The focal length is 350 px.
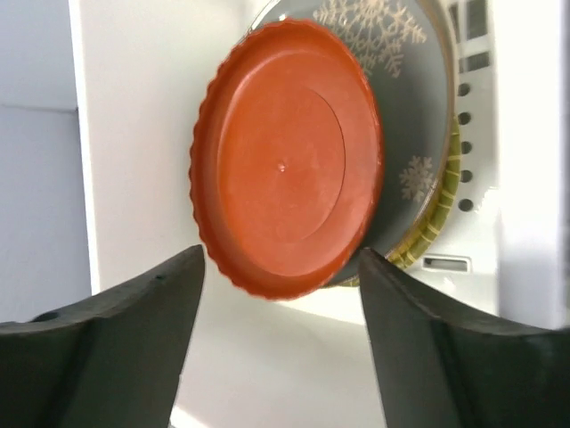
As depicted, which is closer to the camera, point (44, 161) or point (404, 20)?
point (404, 20)

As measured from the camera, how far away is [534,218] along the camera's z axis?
8.3cm

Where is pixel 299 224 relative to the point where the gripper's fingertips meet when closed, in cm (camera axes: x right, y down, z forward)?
(1.1, -1.0, 8.3)

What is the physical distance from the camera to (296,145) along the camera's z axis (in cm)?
23.2

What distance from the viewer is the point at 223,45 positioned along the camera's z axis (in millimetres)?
330

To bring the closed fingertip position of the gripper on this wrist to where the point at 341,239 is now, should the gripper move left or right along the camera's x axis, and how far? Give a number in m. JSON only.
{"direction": "right", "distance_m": 0.035}

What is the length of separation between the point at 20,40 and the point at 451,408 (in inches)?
22.55

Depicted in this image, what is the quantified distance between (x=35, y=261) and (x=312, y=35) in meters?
0.720

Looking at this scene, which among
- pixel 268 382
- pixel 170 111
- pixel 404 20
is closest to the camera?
pixel 404 20

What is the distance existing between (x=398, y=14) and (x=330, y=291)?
0.689 ft

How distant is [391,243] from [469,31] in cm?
14.2

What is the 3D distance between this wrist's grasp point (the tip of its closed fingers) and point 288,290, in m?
0.083

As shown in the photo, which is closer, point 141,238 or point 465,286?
point 465,286

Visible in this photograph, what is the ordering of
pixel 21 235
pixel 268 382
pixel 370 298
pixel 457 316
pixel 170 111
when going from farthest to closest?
pixel 21 235 → pixel 170 111 → pixel 268 382 → pixel 370 298 → pixel 457 316

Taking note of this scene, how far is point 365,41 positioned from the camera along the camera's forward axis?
21.2cm

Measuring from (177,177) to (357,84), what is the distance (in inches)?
6.93

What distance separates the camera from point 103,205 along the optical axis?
0.257m

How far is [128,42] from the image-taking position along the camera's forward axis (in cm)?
26.8

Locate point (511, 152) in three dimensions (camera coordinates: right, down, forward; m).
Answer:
(0.055, -0.015, 0.086)

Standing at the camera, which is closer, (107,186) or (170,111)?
(107,186)

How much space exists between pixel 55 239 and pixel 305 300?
0.619 metres

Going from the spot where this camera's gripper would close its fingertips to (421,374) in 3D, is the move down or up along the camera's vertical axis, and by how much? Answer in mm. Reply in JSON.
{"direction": "down", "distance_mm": 18}

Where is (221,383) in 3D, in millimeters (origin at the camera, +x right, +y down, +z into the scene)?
(-44, 107, 217)

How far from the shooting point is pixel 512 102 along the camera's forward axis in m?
0.085

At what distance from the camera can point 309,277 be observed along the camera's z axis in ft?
0.726

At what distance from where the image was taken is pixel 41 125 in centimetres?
68.2

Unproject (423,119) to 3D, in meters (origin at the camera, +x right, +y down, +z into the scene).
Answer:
(0.068, -0.048, 0.180)
